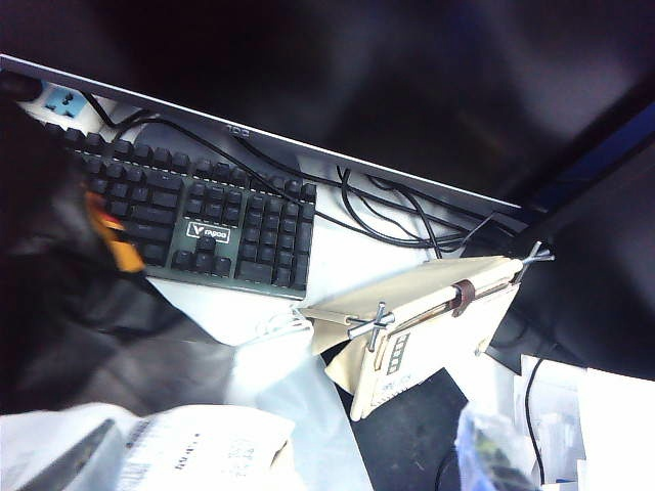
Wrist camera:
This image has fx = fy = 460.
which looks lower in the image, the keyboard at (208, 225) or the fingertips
The fingertips.

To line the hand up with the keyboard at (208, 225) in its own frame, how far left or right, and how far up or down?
13.1 cm left, 15.9 cm down.

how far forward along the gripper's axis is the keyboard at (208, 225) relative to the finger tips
Approx. 36.4 cm.

